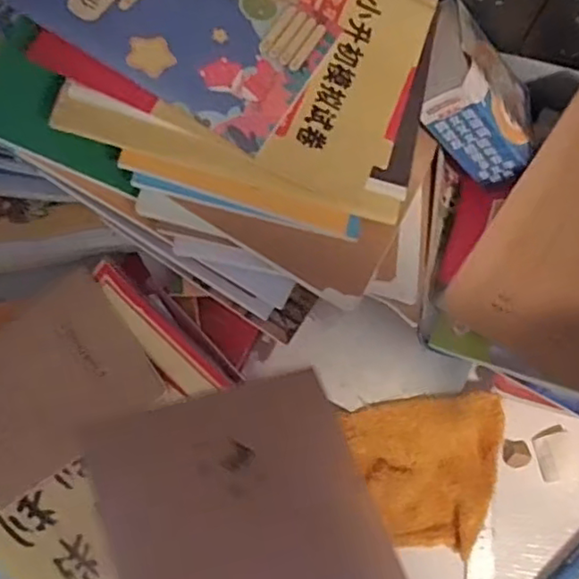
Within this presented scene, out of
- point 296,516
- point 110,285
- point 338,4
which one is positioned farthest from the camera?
point 110,285

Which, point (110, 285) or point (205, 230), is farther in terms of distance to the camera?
point (110, 285)

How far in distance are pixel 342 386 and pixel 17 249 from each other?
1.101 feet

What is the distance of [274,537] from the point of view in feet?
1.370

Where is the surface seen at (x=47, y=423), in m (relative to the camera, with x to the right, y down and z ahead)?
(-0.225, 0.125, 0.597)

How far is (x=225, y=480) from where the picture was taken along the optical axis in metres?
0.422

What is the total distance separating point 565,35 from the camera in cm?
53.6

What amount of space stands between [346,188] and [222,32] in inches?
5.84

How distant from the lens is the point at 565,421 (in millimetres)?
616

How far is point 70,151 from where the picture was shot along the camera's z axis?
0.472 meters

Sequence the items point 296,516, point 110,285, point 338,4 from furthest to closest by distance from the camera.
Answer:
point 110,285
point 338,4
point 296,516

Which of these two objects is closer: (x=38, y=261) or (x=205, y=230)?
(x=205, y=230)

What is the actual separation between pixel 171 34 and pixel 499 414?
449mm

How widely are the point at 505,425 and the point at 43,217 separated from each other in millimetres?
503

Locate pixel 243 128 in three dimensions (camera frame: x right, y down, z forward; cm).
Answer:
(-3.3, -11.6, 45.5)

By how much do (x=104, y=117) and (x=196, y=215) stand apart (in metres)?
0.091

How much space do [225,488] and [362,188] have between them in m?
0.238

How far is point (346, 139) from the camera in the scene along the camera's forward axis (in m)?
0.482

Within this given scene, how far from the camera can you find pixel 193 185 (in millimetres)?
454

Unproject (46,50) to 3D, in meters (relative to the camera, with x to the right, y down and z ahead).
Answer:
(-0.169, -0.166, 0.449)

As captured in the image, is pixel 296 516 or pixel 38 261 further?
pixel 38 261

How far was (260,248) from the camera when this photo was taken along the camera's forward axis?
18.07 inches

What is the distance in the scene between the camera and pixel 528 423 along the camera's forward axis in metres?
0.619
